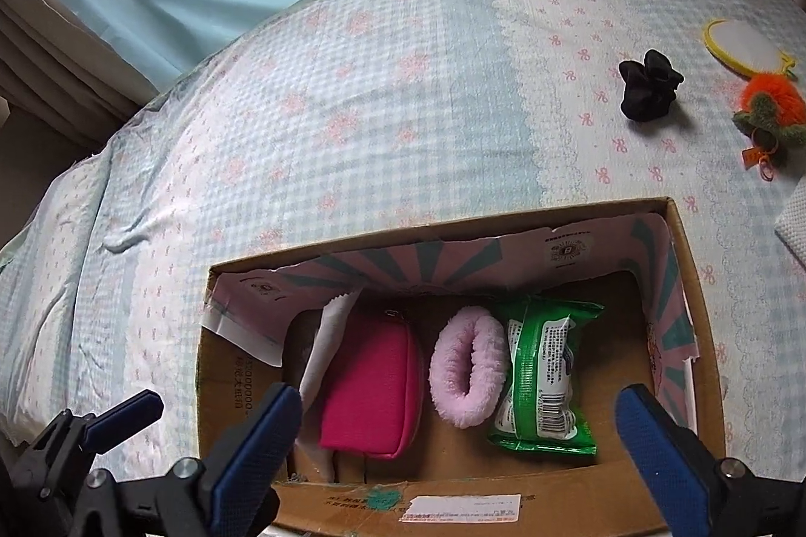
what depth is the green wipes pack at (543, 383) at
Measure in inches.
8.3
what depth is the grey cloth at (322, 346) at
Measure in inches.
9.0
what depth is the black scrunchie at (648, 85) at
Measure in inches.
10.3
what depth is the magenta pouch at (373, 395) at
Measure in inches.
9.4
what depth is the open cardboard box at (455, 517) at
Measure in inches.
6.8
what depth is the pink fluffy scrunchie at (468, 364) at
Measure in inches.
9.1
